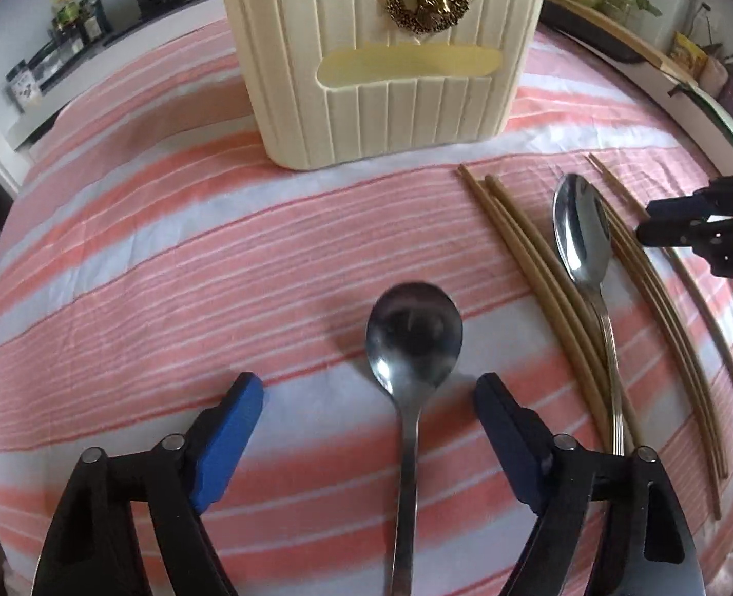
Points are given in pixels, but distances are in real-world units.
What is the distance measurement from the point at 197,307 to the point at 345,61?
12.8 centimetres

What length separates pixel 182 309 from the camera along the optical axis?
0.129m

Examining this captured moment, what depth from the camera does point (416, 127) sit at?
153mm

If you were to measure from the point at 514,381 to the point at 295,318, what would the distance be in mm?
93

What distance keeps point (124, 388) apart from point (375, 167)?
17.1cm

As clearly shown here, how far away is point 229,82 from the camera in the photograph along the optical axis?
216 millimetres

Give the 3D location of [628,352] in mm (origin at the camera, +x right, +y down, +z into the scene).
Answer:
(131, 28, 117)

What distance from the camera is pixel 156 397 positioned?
112mm

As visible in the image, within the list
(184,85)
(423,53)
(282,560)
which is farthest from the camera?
(184,85)

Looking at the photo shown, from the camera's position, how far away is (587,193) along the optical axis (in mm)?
132

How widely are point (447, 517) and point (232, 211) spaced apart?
17.1cm

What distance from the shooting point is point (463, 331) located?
125 millimetres

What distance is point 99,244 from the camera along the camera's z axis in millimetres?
146

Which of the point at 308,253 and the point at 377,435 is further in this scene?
the point at 308,253

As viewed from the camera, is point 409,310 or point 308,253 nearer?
point 409,310

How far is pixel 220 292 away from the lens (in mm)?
132

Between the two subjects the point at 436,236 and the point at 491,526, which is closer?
the point at 491,526

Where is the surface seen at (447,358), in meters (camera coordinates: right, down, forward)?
(0.029, 0.022, 0.110)

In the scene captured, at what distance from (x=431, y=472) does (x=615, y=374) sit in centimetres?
9.5

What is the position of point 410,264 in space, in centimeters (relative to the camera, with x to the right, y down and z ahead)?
(1.9, -1.5, 13.7)

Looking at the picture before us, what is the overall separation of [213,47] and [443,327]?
1.392 feet

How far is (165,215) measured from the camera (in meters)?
0.152

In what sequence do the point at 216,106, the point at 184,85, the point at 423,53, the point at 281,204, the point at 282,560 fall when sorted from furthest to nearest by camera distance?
the point at 184,85
the point at 216,106
the point at 281,204
the point at 423,53
the point at 282,560
